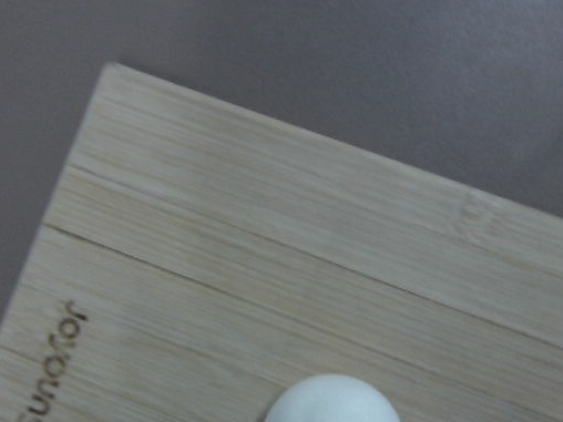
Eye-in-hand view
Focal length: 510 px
[request] Let me know whether the spot at pixel column 431, row 417 is farther from the camera than 20 inches.
[reply] no
[request] How far away does the spot at pixel column 204, row 307 sit from the point where this was shot? Roughly is fine.
[reply] 7 inches
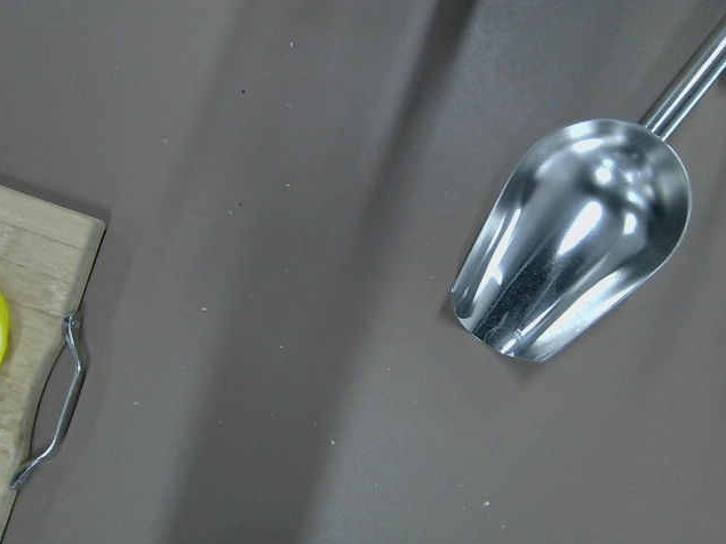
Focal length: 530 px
[request] Let me know whether the spot at pixel column 573, row 327 is farther from the camera than 18 inches.
[reply] no
[request] How far away does the spot at pixel column 217, row 198 sit from the point where this was shot? Roughly is fine.
[reply] 13 inches
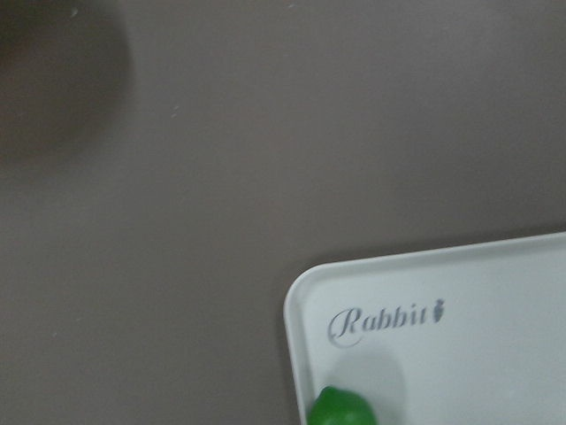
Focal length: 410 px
[request] Let me know whether the spot at pixel column 370, row 88 is farther from the camera than 7 inches.
[reply] yes
[request] How far away does the spot at pixel column 31, row 320 sit from the point where this was shot? Roughly is fine.
[reply] 12 inches
